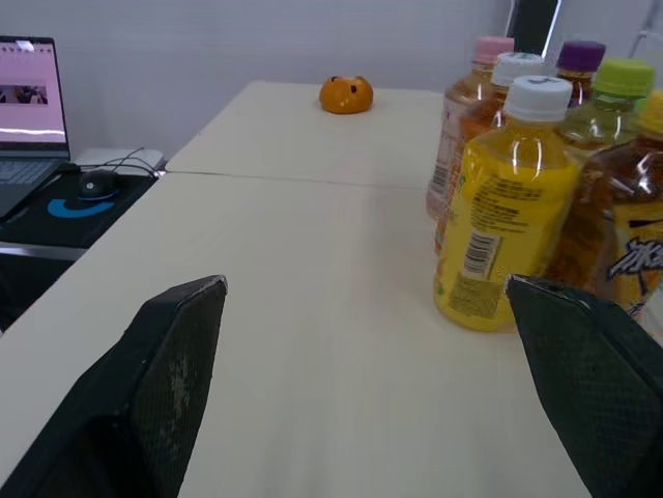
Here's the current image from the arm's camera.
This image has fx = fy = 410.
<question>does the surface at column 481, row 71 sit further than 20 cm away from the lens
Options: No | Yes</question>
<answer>Yes</answer>
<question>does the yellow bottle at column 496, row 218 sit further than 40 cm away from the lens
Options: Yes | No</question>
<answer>No</answer>
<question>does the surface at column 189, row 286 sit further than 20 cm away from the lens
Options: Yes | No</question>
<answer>No</answer>
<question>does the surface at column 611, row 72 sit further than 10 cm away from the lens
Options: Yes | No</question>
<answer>Yes</answer>
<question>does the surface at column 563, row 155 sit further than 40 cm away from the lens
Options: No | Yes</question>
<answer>No</answer>
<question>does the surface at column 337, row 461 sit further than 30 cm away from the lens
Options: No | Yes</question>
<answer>No</answer>
